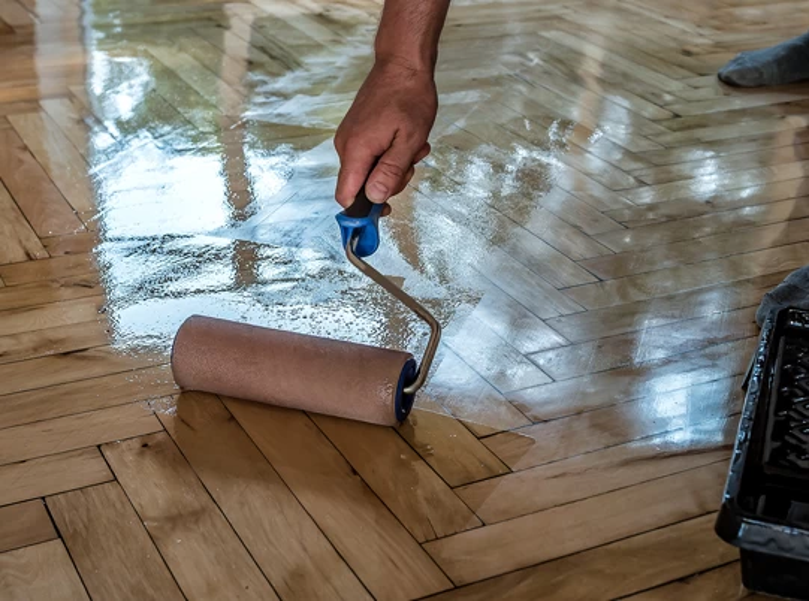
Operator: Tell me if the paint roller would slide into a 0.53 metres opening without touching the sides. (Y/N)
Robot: Y.
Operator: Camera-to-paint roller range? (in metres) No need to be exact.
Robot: 1.8
